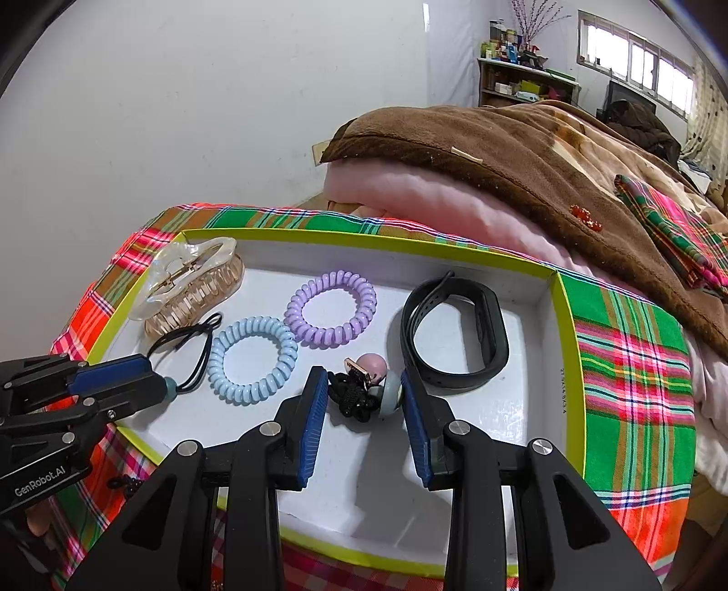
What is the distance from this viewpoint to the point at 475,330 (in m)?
0.15

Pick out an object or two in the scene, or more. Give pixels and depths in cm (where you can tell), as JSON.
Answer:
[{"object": "beaded hair tie", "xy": [364, 387]}, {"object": "yellow-rimmed box lid", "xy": [564, 328], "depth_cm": 11.4}]

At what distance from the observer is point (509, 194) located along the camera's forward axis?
253 mm

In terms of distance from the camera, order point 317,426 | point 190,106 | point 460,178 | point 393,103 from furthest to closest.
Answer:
point 393,103 > point 190,106 > point 460,178 > point 317,426

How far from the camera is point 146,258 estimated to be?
0.769 ft

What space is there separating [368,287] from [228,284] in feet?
0.32

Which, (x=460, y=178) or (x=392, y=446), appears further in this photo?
(x=460, y=178)

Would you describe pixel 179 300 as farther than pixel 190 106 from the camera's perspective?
No

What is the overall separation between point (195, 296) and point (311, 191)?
102.3 cm

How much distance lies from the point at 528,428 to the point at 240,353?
6.34 inches

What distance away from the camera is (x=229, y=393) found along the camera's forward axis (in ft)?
0.43

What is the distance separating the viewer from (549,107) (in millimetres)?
590

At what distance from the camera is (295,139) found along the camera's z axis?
87.5 cm

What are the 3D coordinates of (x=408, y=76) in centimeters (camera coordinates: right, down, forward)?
(23.3, -113.5, 102.9)

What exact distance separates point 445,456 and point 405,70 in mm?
1516

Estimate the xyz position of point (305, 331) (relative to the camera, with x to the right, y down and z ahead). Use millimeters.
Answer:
(-31, 14, 151)

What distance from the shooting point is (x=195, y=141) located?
2.044ft

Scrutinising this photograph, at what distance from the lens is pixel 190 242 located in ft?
0.67
